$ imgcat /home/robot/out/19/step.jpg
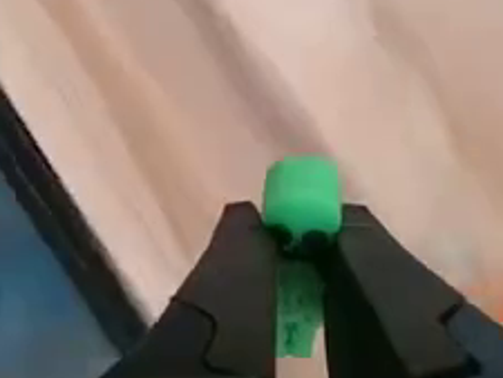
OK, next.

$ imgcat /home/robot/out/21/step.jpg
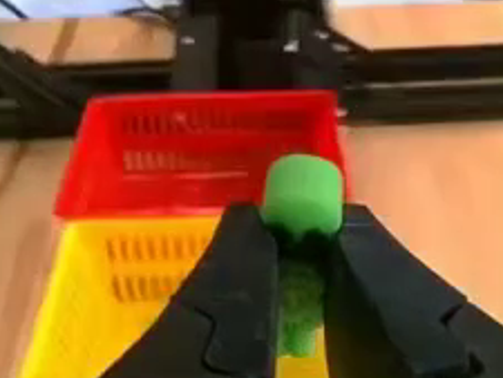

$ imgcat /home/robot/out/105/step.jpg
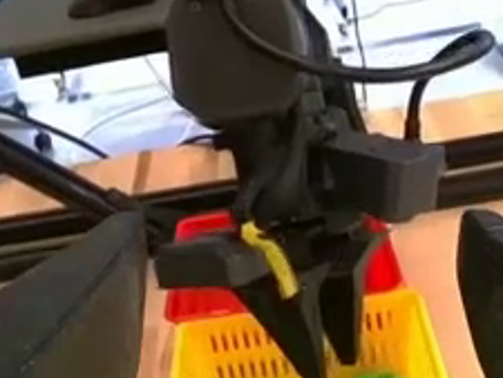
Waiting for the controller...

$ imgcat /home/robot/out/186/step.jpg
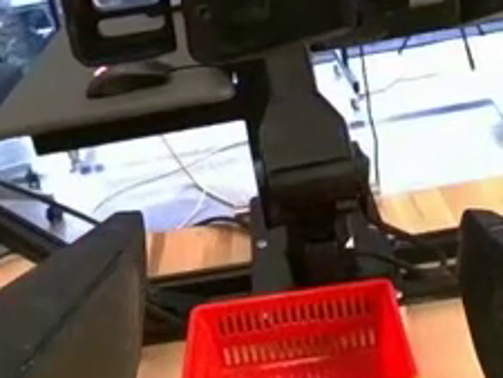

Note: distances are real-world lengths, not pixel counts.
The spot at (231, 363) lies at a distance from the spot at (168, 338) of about 3 in.
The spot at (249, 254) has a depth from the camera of 28 in.
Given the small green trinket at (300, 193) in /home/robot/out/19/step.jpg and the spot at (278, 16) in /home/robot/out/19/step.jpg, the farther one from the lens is the spot at (278, 16) in /home/robot/out/19/step.jpg.
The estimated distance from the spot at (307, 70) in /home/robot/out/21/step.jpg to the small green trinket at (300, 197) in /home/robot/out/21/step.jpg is 16 in.
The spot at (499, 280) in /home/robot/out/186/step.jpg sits 4 in from the camera.
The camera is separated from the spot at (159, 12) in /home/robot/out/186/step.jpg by 9 in.
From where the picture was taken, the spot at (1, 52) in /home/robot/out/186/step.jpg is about 118 in away.
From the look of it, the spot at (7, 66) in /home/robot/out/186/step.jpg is 104 in from the camera.
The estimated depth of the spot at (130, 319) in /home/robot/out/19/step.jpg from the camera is 11 in.
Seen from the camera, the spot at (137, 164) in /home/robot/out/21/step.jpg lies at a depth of 18 in.
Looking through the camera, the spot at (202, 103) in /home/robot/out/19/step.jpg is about 10 in away.
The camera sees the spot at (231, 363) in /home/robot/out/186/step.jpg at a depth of 22 in.
